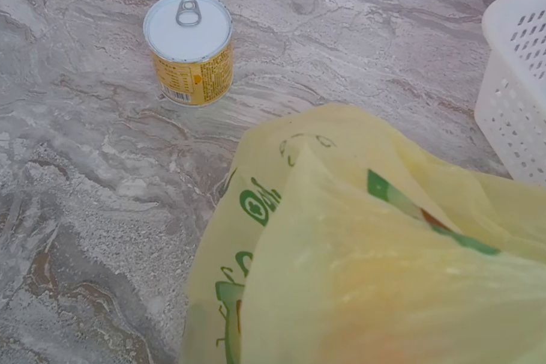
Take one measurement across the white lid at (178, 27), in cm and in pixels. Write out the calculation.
Physical size ≈ 7.4 cm
Edge pixels: (143, 27), (231, 27)
Apparent size = 231 - 143 = 88 px
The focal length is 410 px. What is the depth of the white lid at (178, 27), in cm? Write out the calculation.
Depth = focal length * physical size / apparent size = 410 * 7.4 / 88 = 34.5 cm
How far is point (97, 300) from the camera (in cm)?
29.7
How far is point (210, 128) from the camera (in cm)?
37.1
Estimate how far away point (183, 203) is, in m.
0.336
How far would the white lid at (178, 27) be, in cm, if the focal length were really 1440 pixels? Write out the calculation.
Depth = focal length * physical size / apparent size = 1440 * 7.4 / 88 = 121.1 cm
